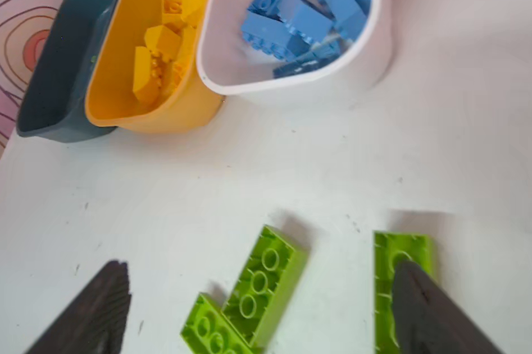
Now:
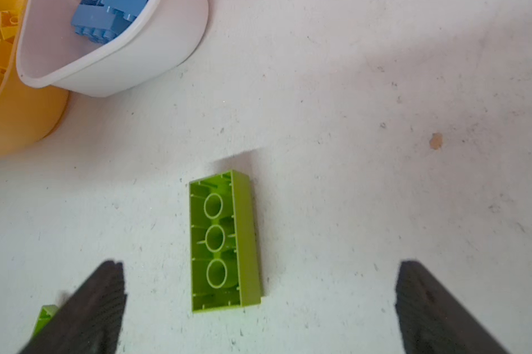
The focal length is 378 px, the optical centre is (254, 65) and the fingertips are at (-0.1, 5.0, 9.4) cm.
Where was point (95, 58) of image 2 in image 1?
[286, 83]
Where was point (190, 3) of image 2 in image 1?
[379, 39]
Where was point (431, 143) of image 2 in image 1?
out of view
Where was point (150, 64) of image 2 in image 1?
[329, 94]
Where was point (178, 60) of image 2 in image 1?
[353, 93]
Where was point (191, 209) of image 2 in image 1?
[375, 259]
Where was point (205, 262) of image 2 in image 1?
[388, 317]
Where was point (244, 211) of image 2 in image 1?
[435, 279]
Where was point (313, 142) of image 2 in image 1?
[519, 227]
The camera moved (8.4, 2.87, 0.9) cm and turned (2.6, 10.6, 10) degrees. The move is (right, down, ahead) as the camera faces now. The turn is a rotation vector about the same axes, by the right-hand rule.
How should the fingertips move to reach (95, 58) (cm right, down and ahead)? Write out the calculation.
In image 1: (286, 83)
Lens distortion: small
With the camera's turn undone = (286, 83) rotated by (-2.6, -10.6, -10) degrees = (220, 100)
Parallax in x = 220 - 95 = 125 px
Pixels from centre = 220 - 254 = -34 px
Depth = (focal length * move right - pixels from centre * move ahead) / parallax = (378 * 8.4 - (-34) * 0.9) / 125 = (3175.2 - (-30.6)) / 125 = 3205.8 / 125 = 25.6 cm
Right of the camera = (x - centre x) * depth / focal length = (95 - 254) * 25.6 / 378 = -10.8 cm
Down from the camera = (y - centre y) * depth / focal length = (58 - 65) * 25.6 / 378 = -0.5 cm
Offset = (right, down, depth) - fingertips = (-10.8, -0.5, 25.6) - (-0.1, 5.0, 9.4) = (-10.7, -5.5, 16.2) cm
Would the fingertips close on that exact spot? no
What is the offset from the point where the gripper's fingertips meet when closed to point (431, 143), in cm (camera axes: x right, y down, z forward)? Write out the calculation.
In image 1: out of view, so can't triangulate
Depth by eye ~ 18.7 cm
Right of the camera ~ 8.8 cm
Down from the camera ~ 3.6 cm
Offset = (right, down, depth) - fingertips = (8.8, 3.6, 18.7) - (-0.1, 5.0, 9.4) = (8.9, -1.4, 9.3) cm
Would the fingertips close on that exact spot? no
